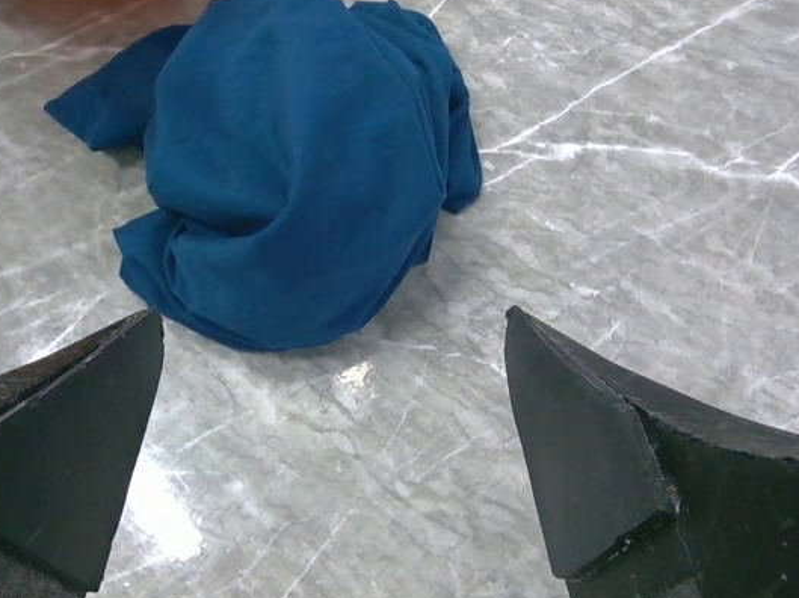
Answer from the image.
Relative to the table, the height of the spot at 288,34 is 10.3 centimetres.
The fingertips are 20.3 centimetres off the table.
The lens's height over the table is 34.4 centimetres.
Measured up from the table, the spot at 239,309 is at 6.0 centimetres.
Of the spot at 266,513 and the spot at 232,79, the spot at 232,79 is higher.
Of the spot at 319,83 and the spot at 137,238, the spot at 137,238 is lower.
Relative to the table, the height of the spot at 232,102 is 8.5 centimetres.
